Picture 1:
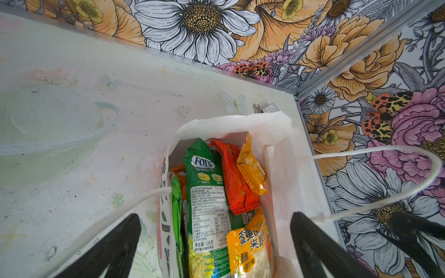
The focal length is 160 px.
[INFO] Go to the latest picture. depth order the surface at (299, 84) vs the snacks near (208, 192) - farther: The surface at (299, 84).
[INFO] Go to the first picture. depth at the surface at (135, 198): 31.9 cm.
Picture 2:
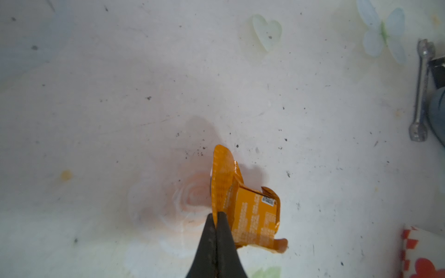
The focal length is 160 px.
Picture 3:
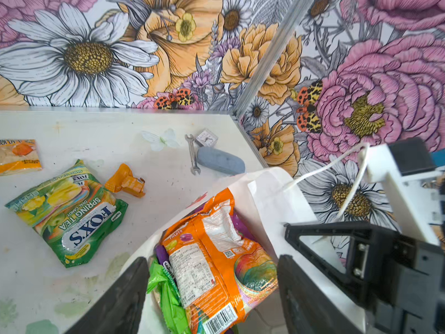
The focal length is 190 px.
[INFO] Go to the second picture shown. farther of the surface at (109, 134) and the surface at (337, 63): The surface at (337, 63).
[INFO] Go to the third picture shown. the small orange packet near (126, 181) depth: 42.2 cm.
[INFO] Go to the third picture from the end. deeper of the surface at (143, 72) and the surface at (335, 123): The surface at (335, 123).
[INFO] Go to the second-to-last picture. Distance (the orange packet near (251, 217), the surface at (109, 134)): 10.9 cm.
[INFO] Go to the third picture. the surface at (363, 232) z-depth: 17.7 cm.
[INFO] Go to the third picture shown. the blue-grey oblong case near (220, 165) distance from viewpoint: 56.5 cm.
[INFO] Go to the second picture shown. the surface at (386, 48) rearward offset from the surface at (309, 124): 5.0 cm.
